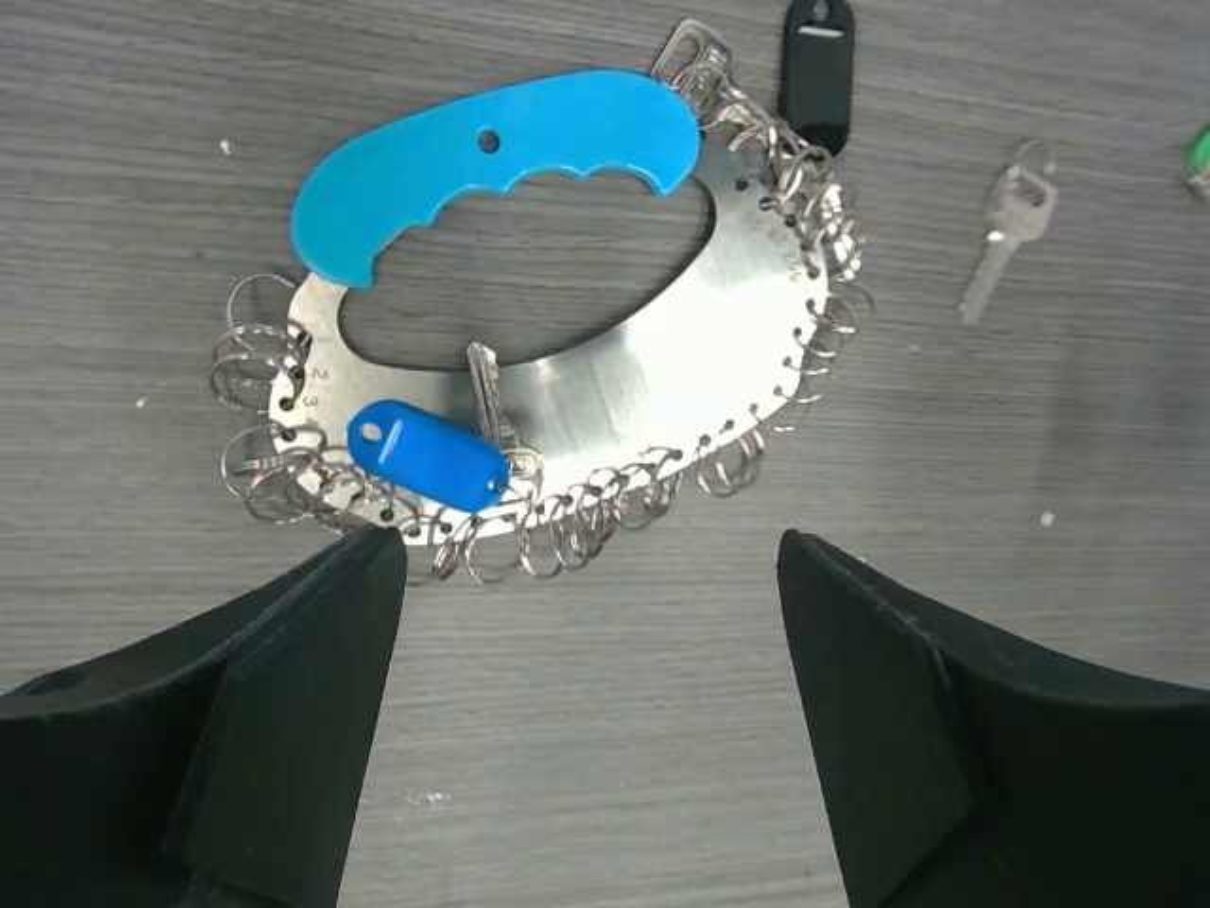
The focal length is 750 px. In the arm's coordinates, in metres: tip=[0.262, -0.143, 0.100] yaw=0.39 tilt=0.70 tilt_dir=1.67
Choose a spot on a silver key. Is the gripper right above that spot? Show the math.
Silver key: pixel (1023, 199)
Where the gripper would land: (528, 461)
Offset right in the image: about 0.169 m
Offset up in the image: about 0.082 m
Image right, in the arm's axes = (cos(yaw), sin(yaw)) = (cos(0.39), sin(0.39)) = (0.925, 0.380)
Image up, in the arm's axes = (-sin(yaw), cos(yaw)) = (-0.380, 0.925)
Move = offset right * image right + offset up * image up = 0.169 * (0.925, 0.380) + 0.082 * (-0.380, 0.925) = (0.125, 0.140) m
Target = tip + move = (0.262, -0.143) + (0.125, 0.140) = (0.387, -0.003) m
Length of the move = sqrt(0.125^2 + 0.140^2) = 0.188 m
Lined up (within 0.02 m)? 0.188 >= 0.02, so no
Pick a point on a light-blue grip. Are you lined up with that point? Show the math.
Light-blue grip: pixel (577, 123)
Where the gripper would land: (528, 461)
Offset right in the image: about 0.015 m
Offset up in the image: about 0.097 m
Image right, in the arm's axes = (cos(yaw), sin(yaw)) = (cos(0.39), sin(0.39)) = (0.925, 0.380)
Image up, in the arm's axes = (-sin(yaw), cos(yaw)) = (-0.380, 0.925)
Move = offset right * image right + offset up * image up = 0.015 * (0.925, 0.380) + 0.097 * (-0.380, 0.925) = (-0.023, 0.095) m
Target = tip + move = (0.262, -0.143) + (-0.023, 0.095) = (0.239, -0.048) m
Length of the move = sqrt((-0.023)^2 + 0.095^2) = 0.098 m
Lined up (within 0.02 m)? 0.098 >= 0.02, so no
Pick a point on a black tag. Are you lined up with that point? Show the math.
Black tag: pixel (821, 29)
Where the gripper would land: (528, 461)
Offset right in the image: about 0.089 m
Offset up in the image: about 0.128 m
Image right, in the arm's axes = (cos(yaw), sin(yaw)) = (cos(0.39), sin(0.39)) = (0.925, 0.380)
Image up, in the arm's axes = (-sin(yaw), cos(yaw)) = (-0.380, 0.925)
Move = offset right * image right + offset up * image up = 0.089 * (0.925, 0.380) + 0.128 * (-0.380, 0.925) = (0.034, 0.152) m
Target = tip + move = (0.262, -0.143) + (0.034, 0.152) = (0.296, 0.009) m
Length of the move = sqrt(0.034^2 + 0.152^2) = 0.156 m
Lined up (within 0.02 m)? 0.156 >= 0.02, so no
